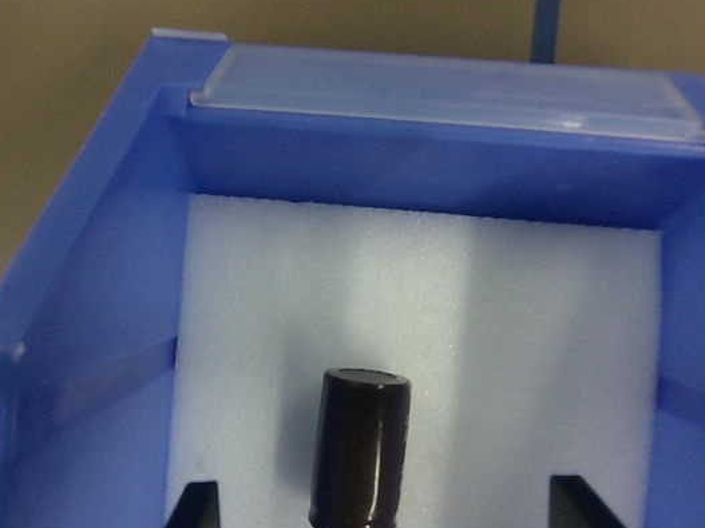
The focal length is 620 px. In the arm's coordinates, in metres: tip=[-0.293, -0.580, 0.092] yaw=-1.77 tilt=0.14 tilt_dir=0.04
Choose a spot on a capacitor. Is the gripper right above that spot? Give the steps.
Capacitor: pixel (363, 453)
Spot straight below the gripper: (378, 465)
Error right in the image ≈ -0.005 m
Error up in the image ≈ 0.004 m
Image right, in the arm's axes = (cos(yaw), sin(yaw)) = (cos(-1.77), sin(-1.77)) = (-0.198, -0.980)
Image up, in the arm's axes = (-sin(yaw), cos(yaw)) = (0.980, -0.198)
Move = error right × image right + error up × image up = -0.005 × (-0.198, -0.980) + 0.004 × (0.980, -0.198) = (0.005, 0.004) m
Goal = tip + move = (-0.293, -0.580) + (0.005, 0.004) = (-0.288, -0.576) m
Length of the move = √(0.005² + 0.004²) = 0.006 m
Lined up (within 0.02 m)? 0.006 < 0.02, so yes
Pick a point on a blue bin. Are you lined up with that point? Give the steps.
Blue bin: pixel (66, 352)
Spot straight below the gripper: (378, 465)
Error right in the image ≈ -0.075 m
Error up in the image ≈ 0.040 m
Image right, in the arm's axes = (cos(yaw), sin(yaw)) = (cos(-1.77), sin(-1.77)) = (-0.198, -0.980)
Image up, in the arm's axes = (-sin(yaw), cos(yaw)) = (0.980, -0.198)
Move = error right × image right + error up × image up = -0.075 × (-0.198, -0.980) + 0.040 × (0.980, -0.198) = (0.054, 0.066) m
Goal = tip + move = (-0.293, -0.580) + (0.054, 0.066) = (-0.239, -0.514) m
Length of the move = √(0.054² + 0.066²) = 0.085 m
Lined up (within 0.02 m)? 0.085 ≥ 0.02, so no
